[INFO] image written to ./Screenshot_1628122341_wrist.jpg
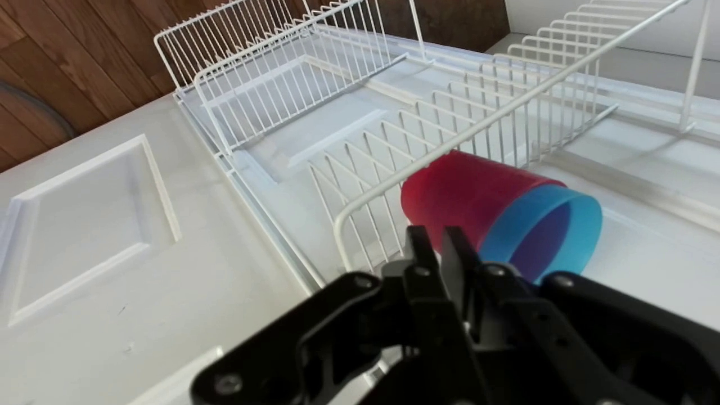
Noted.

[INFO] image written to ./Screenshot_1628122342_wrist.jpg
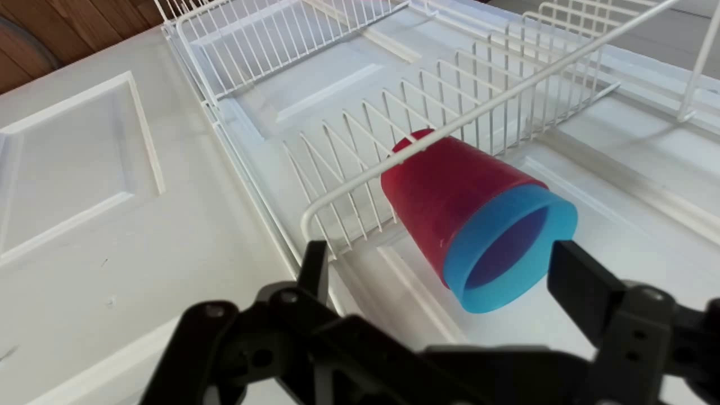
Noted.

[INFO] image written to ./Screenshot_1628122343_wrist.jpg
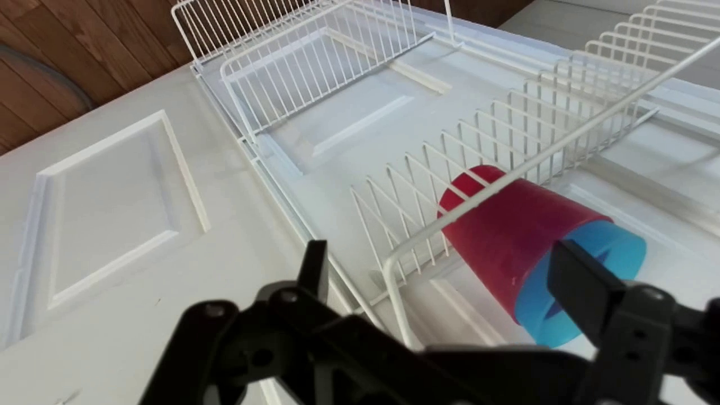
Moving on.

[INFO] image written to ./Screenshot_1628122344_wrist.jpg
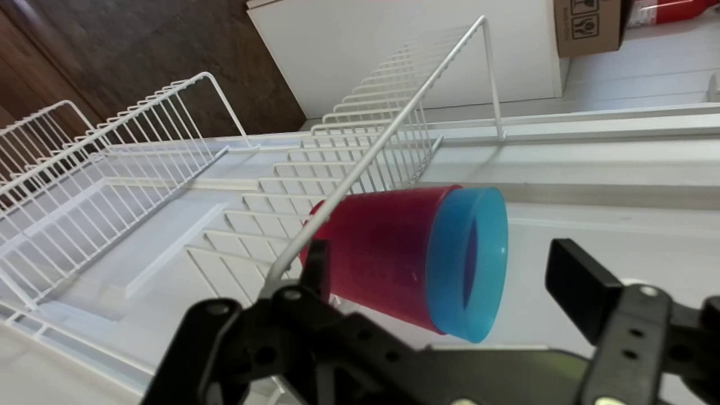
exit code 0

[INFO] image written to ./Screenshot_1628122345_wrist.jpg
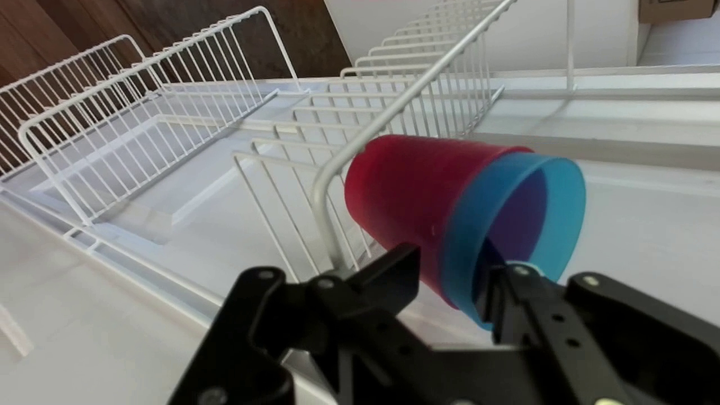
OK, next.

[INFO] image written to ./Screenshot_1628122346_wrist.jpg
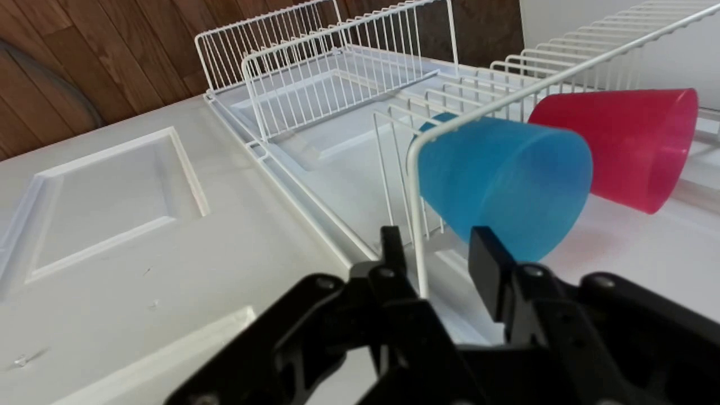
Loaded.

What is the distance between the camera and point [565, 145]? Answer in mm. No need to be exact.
206 millimeters, roughly.

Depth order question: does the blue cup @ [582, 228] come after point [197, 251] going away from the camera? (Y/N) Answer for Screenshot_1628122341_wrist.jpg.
N

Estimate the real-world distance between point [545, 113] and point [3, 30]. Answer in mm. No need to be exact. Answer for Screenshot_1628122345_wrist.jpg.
approx 835 millimeters

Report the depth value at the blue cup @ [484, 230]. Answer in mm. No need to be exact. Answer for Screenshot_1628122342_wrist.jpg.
About 191 millimeters.

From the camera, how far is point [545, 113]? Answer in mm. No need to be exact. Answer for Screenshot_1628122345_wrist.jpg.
The depth is 340 millimeters.

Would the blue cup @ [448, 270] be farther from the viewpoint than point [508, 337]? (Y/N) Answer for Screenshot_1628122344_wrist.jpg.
N

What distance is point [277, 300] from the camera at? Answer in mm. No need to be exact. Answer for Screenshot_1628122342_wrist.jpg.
That's 113 millimeters.

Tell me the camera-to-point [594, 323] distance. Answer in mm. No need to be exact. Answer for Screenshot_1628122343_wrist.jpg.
Point [594, 323] sits about 130 millimeters away.

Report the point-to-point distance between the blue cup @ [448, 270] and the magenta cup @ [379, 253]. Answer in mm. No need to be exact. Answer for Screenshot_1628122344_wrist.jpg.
34 millimeters

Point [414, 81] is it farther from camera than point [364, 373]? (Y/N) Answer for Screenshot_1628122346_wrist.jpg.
Y

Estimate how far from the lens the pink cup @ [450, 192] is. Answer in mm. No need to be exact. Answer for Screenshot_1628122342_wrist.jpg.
210 millimeters from the camera.

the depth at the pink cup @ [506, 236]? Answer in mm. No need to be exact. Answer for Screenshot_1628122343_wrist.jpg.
216 millimeters, roughly.

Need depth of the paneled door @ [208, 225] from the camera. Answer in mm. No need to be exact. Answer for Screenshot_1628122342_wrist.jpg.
The depth is 368 millimeters.

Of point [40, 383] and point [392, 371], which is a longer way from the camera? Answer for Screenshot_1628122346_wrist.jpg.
It would be point [40, 383].

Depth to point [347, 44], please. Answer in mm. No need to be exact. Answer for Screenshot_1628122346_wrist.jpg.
The depth is 911 millimeters.

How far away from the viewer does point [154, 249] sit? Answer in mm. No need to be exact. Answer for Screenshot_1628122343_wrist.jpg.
437 millimeters from the camera.

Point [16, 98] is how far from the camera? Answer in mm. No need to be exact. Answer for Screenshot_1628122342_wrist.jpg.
Looks like 722 millimeters.

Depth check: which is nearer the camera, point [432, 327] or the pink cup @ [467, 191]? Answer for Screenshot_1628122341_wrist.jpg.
Point [432, 327] is the nearer one.

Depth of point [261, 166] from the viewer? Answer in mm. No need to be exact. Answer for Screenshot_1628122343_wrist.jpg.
Depth: 482 millimeters.

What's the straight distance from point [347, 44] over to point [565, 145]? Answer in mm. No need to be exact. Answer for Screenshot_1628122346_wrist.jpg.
Looks like 788 millimeters.

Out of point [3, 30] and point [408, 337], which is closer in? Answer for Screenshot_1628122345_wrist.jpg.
Looks like point [408, 337].

